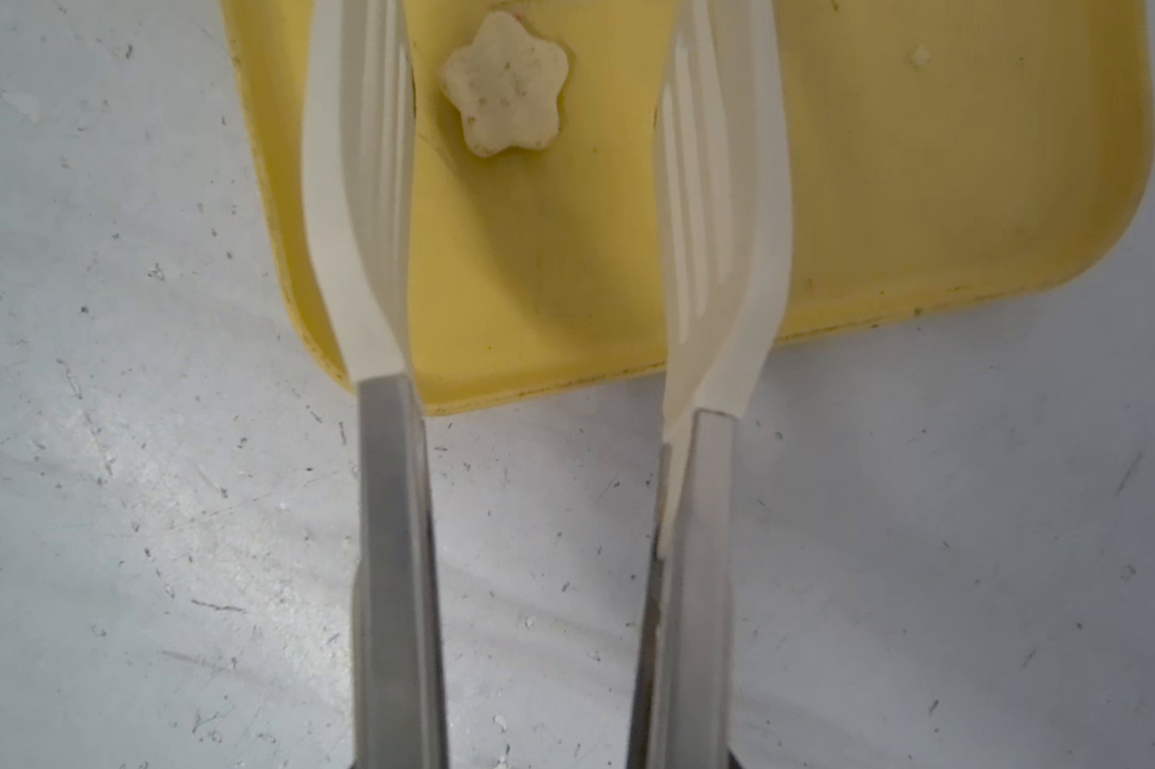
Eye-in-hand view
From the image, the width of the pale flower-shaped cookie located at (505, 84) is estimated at 3 cm.
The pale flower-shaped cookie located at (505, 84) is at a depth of 15 cm.
